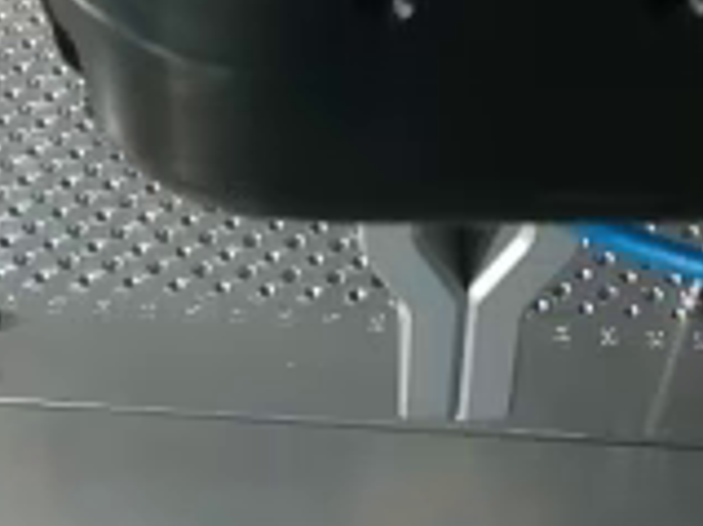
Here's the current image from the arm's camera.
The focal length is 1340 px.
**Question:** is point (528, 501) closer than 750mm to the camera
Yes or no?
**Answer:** yes

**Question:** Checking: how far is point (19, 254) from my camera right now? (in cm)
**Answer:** 60.3cm

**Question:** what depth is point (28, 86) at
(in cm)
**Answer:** 68.2cm

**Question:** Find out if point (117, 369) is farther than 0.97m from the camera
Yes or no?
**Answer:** no

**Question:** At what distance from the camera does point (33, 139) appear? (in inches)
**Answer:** 25.7in

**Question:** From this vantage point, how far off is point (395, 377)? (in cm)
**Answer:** 55.8cm

